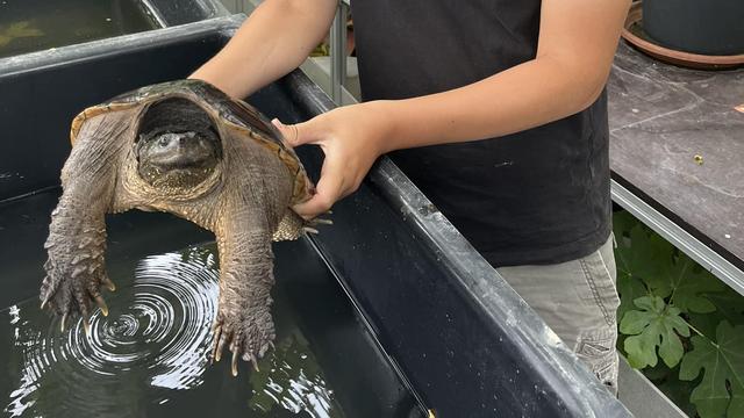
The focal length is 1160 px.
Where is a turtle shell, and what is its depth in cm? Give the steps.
Pixel: (221, 109)
Edge pixels: (81, 112), (312, 184)
Size in pixels = sqrt((312 - 81)**2 + (184 - 112)**2) = 242 px
Actual size ~ 23.0 cm
Depth = focal length * actual size / size in pixels = 1160 * 23.0 / 242 = 110.2 cm
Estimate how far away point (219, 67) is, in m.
1.241
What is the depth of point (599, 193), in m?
1.215
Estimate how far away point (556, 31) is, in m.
1.046
